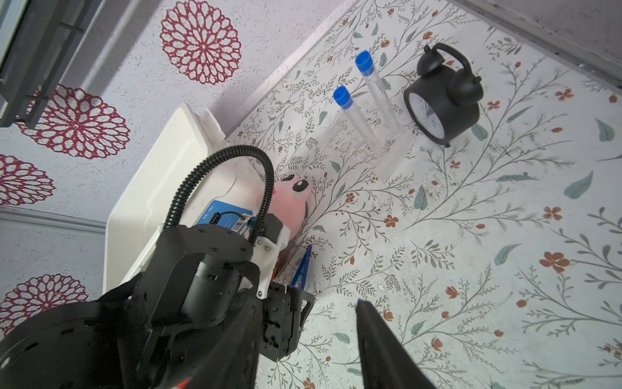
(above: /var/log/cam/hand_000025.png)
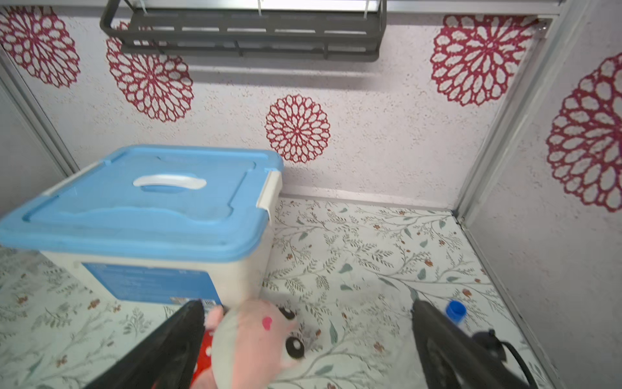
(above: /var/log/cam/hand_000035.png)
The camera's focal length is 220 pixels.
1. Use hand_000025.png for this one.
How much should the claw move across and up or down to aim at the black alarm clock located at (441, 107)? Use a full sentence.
The lateral and vertical move bringing the gripper in line with the black alarm clock located at (441, 107) is 15.2 centimetres to the right and 5.4 centimetres up.
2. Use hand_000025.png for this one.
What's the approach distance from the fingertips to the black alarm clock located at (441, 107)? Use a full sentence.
The forward offset of the black alarm clock located at (441, 107) from the gripper's fingertips along the tool axis is 19.4 centimetres.
